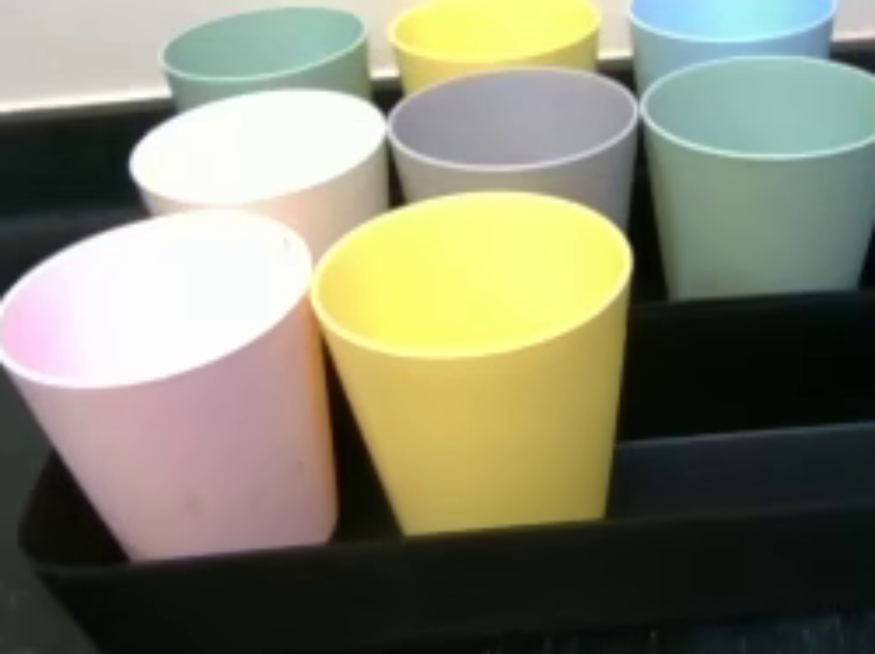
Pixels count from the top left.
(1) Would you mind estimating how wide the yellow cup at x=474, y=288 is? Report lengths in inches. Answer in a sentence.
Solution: The width of the yellow cup at x=474, y=288 is 2.5 in.
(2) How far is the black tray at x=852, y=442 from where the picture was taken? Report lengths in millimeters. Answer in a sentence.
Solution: Relative to the camera, the black tray at x=852, y=442 sits at a depth of 336 mm.
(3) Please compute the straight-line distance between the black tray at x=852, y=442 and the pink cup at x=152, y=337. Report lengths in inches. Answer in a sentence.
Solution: The estimated distance from the pink cup at x=152, y=337 to the black tray at x=852, y=442 is 7.9 in.
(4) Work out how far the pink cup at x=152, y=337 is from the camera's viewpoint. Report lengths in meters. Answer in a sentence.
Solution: Seen from the camera, the pink cup at x=152, y=337 lies at a depth of 0.299 m.
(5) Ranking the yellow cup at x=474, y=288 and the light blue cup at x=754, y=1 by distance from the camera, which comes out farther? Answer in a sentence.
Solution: Ranking the yellow cup at x=474, y=288 and the light blue cup at x=754, y=1 by depth, the farther comes out as the light blue cup.
